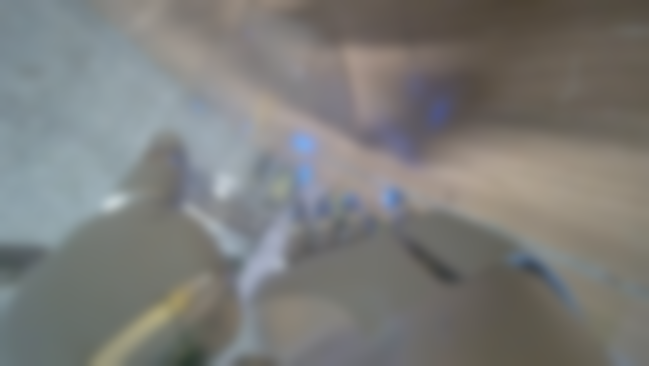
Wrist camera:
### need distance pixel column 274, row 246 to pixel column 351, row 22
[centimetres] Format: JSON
{"value_cm": 67.7}

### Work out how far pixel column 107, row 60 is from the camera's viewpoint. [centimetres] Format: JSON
{"value_cm": 56.5}

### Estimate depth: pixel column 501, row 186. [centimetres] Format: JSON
{"value_cm": 16.0}

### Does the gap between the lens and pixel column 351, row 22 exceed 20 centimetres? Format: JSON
{"value": false}

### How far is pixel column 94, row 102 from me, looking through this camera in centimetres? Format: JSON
{"value_cm": 57.3}

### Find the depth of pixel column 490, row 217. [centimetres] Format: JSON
{"value_cm": 20.9}

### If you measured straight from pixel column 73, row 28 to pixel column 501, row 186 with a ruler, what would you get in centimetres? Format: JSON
{"value_cm": 82.9}

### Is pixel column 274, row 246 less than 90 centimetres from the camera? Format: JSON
{"value": true}

